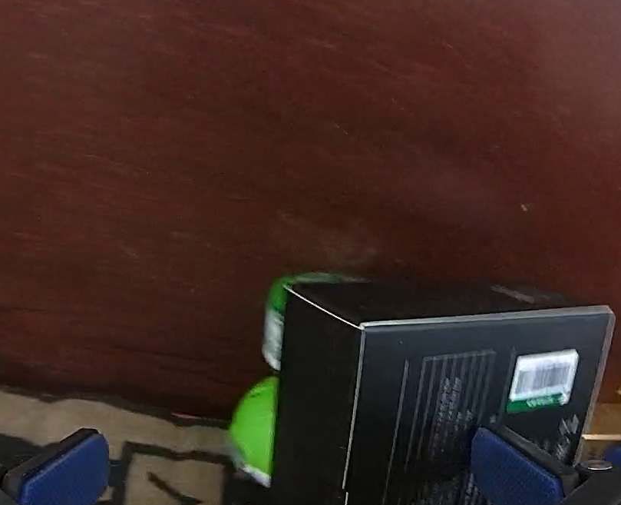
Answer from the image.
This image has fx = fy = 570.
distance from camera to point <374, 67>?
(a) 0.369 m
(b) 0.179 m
b
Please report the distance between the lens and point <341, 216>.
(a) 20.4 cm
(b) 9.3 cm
a
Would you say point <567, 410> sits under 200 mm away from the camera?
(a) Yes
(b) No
a
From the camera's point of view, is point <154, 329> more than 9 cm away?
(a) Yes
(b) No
a
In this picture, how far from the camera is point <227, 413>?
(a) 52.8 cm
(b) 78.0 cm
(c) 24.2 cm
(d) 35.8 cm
c
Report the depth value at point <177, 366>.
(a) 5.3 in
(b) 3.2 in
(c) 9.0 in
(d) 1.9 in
c
